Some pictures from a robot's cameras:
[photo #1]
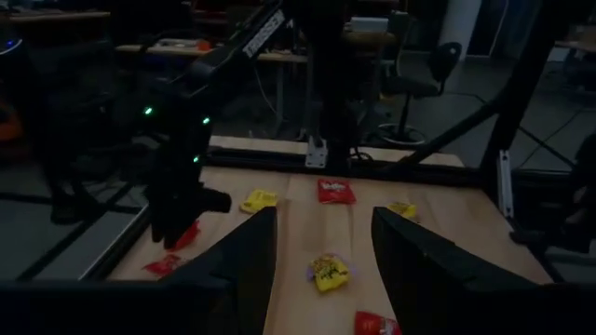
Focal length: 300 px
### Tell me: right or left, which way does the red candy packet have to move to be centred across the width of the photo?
right

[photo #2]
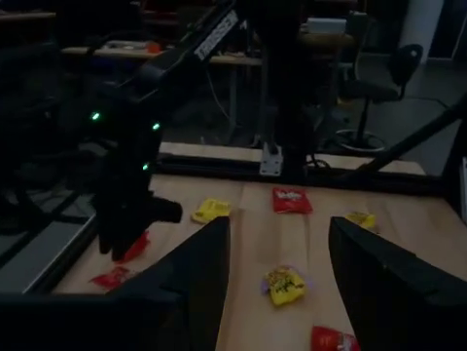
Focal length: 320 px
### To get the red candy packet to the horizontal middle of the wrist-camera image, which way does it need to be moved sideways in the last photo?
right

